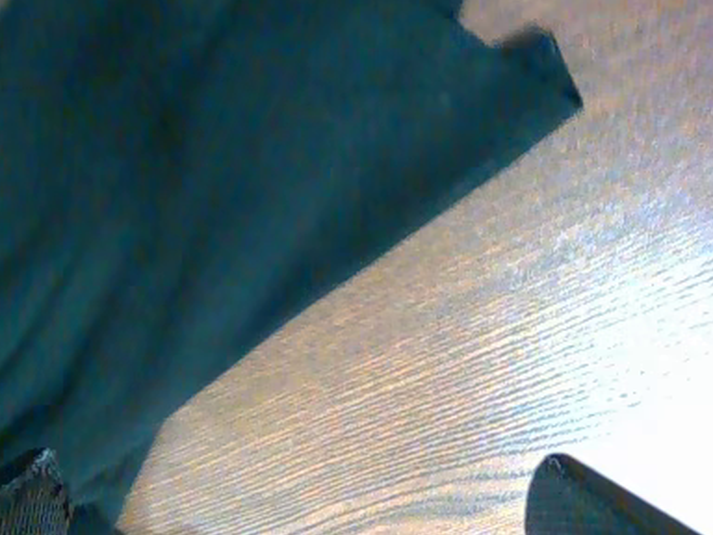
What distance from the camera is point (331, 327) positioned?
270 mm

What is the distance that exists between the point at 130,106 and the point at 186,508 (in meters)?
0.194

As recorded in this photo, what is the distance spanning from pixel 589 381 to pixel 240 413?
0.504ft

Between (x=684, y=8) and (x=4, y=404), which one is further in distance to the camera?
(x=4, y=404)

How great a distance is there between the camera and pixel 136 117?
261 mm

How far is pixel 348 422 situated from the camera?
27.5cm

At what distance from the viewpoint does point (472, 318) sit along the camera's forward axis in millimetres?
263

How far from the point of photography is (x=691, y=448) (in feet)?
0.859

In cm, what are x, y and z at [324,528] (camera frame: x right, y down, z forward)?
(-1.6, 12.3, 28.3)

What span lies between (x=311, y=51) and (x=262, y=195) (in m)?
0.063

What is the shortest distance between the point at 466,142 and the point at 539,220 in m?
0.044

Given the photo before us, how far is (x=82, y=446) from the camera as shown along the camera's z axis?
27.6 cm

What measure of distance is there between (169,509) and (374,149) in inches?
7.87

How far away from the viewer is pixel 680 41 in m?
0.240

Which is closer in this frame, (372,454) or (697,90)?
(697,90)

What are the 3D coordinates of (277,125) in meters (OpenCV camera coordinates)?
(-0.034, -0.060, 0.251)

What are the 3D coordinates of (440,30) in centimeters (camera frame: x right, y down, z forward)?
(3.3, -9.4, 24.2)

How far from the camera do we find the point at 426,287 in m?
0.263

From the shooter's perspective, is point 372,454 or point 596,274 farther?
point 372,454

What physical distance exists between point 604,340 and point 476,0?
0.148 m

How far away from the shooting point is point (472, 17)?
246mm
